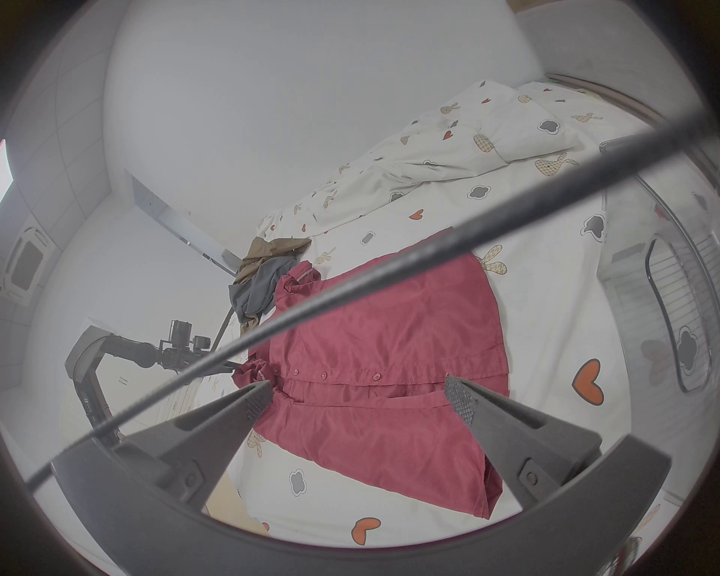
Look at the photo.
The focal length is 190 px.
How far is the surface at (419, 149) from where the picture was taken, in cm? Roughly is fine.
44 cm, roughly.

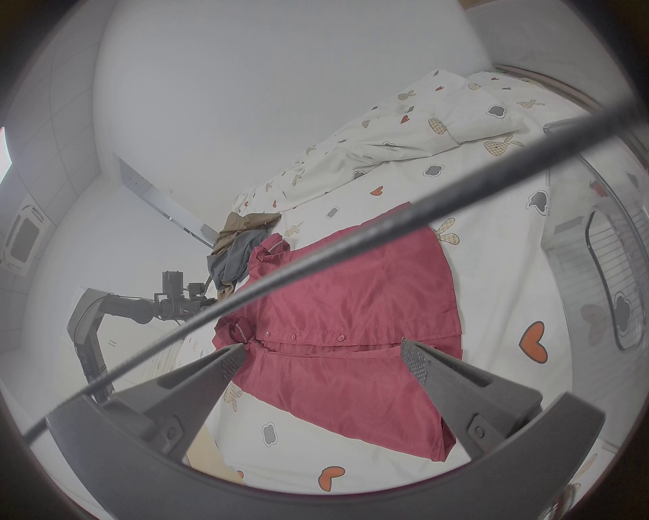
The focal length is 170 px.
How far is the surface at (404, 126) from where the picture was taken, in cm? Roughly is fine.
36 cm, roughly.

